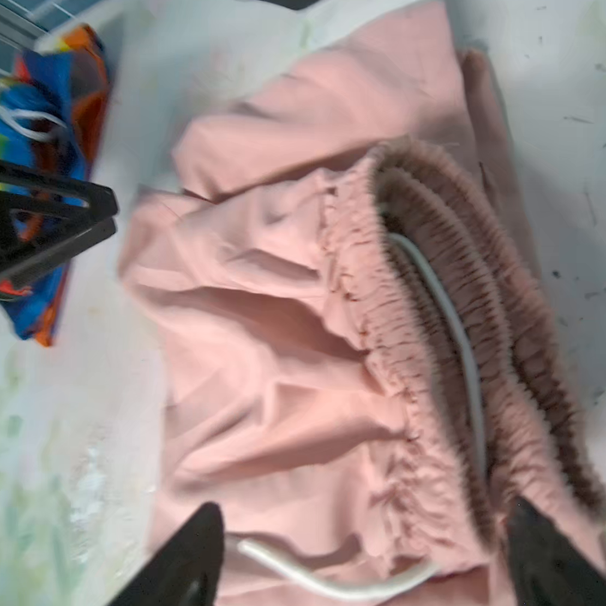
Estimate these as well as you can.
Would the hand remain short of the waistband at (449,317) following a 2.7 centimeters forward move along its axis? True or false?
True
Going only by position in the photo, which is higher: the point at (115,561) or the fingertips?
The fingertips
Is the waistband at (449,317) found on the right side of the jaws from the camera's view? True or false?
True
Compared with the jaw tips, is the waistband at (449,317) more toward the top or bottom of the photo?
Top
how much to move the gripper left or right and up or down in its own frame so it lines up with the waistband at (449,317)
3.3 centimeters right, then 2.7 centimeters up
